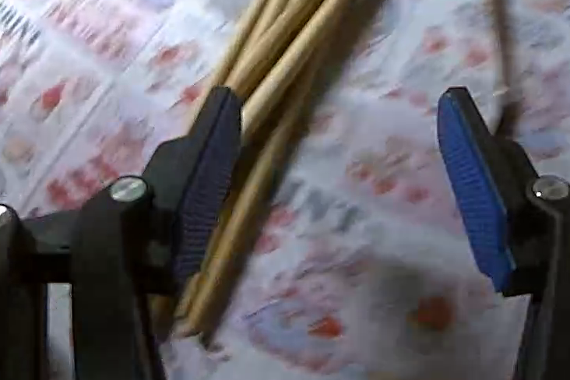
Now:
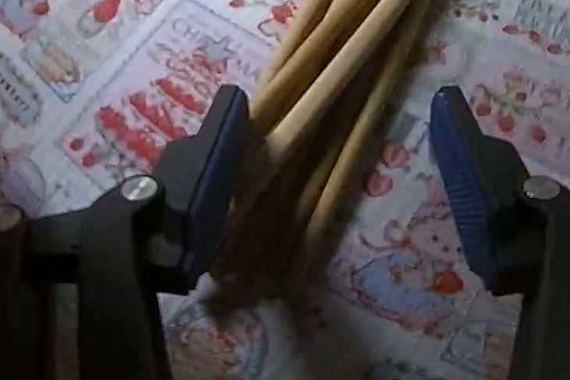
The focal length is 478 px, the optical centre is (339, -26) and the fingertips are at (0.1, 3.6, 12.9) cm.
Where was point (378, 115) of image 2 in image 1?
[265, 183]
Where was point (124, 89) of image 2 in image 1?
[67, 166]
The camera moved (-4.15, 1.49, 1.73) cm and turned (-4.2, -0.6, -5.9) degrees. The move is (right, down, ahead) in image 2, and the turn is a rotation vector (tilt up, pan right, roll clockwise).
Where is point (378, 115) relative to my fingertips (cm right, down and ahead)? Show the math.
In image 1: (265, 183)
Lens distortion: large, but it mostly cancels out here
With the camera's turn undone = (265, 183) rotated by (4.2, 0.6, 5.9) degrees = (253, 134)
Shift in x = 253 - 378 = -125 px
Pixels from centre = 253 - 339 = -86 px
Depth = (focal length × move right - pixels from centre × move ahead) / shift = (478 × (-4.15) - (-86) × 1.73) / (-125) = (-1983.7 - (-148.78)) / (-125) = -1834.92 / (-125) = 14.7 cm
Right of the camera = (x - centre x) × depth / focal length = (378 - 339) × 14.7 / 478 = 1.2 cm
Down from the camera = (y - centre y) × depth / focal length = (115 - (-26)) × 14.7 / 478 = 4.3 cm
Offset = (right, down, depth) - fingertips = (1.2, 4.3, 14.7) - (0.1, 3.6, 12.9) = (1.1, 0.7, 1.8) cm
Is that point where the fingertips would close? maybe
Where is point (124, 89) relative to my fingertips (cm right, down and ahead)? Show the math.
In image 1: (67, 166)
Lens distortion: too large to triangulate
Estimated depth ≈ 14.7 cm
Right of the camera ≈ -7.3 cm
Down from the camera ≈ 3.9 cm
Offset = (right, down, depth) - fingertips = (-7.3, 3.9, 14.7) - (0.1, 3.6, 12.9) = (-7.4, 0.3, 1.8) cm
Is that point where the fingertips would close? no
